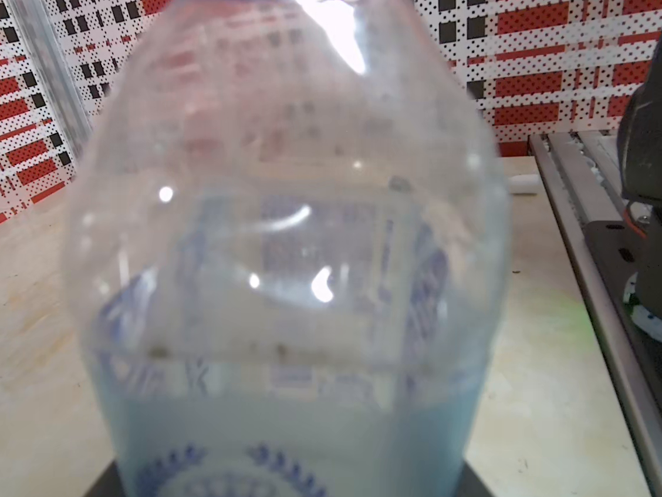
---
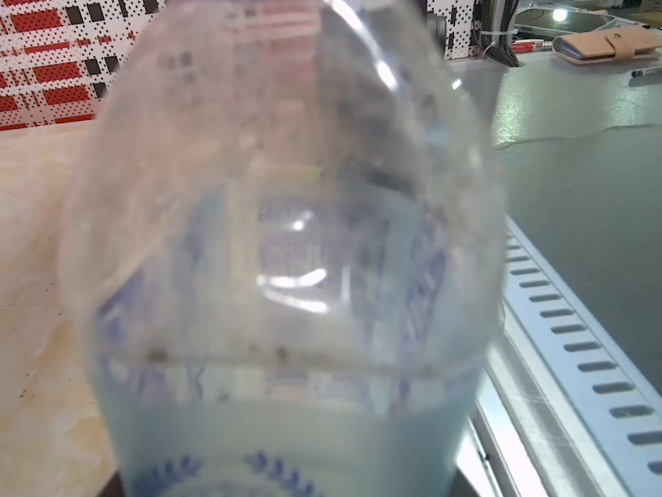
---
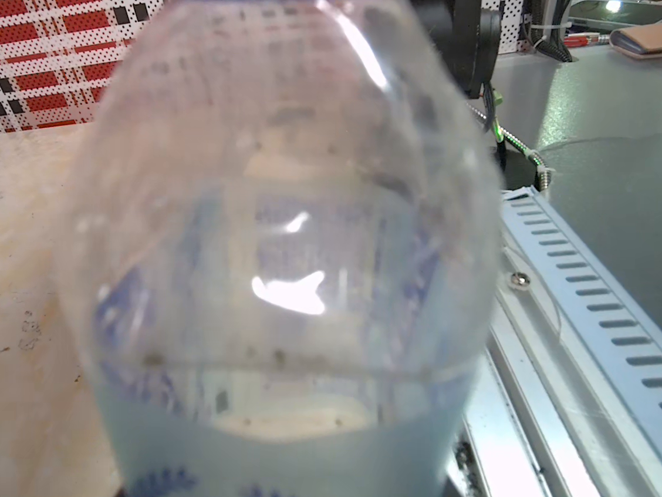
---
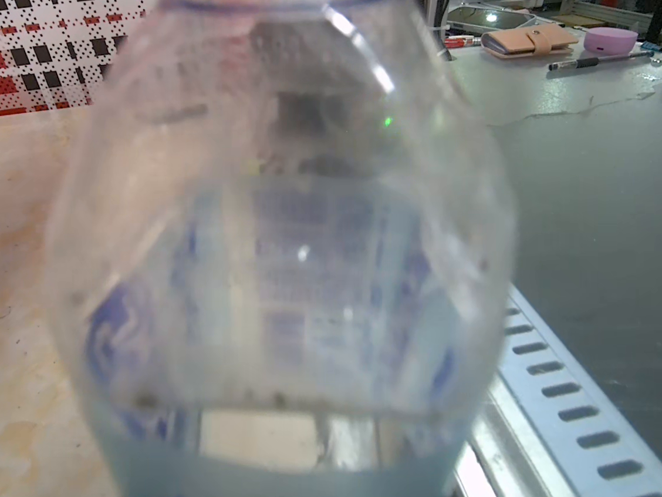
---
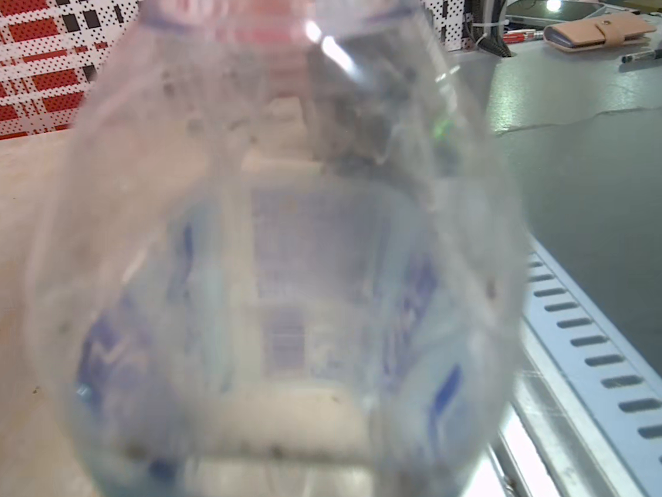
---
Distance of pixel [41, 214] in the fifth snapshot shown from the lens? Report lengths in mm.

Roughly 349 millimetres.

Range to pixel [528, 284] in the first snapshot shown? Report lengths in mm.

Roughly 297 millimetres.

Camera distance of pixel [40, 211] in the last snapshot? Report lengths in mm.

Its depth is about 369 millimetres.

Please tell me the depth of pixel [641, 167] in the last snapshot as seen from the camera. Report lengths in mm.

It's 337 millimetres away.

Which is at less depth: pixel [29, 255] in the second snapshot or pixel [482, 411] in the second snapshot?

It's pixel [482, 411] in the second snapshot.

